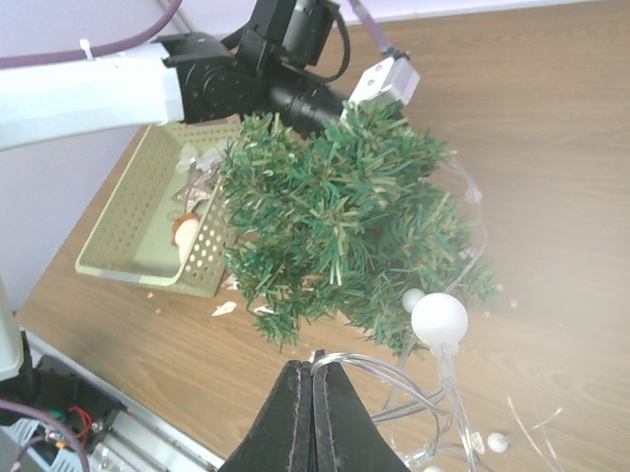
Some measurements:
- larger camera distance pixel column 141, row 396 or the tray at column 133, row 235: The tray at column 133, row 235.
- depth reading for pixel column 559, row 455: 32.9cm.
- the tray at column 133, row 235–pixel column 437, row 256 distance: 54.6cm.
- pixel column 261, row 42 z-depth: 36.5cm.
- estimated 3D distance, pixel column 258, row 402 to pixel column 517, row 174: 39.3cm.
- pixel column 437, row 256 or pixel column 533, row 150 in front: Pixel column 437, row 256.
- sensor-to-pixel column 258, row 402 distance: 45.5cm.
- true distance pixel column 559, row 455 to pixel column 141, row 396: 46.9cm.
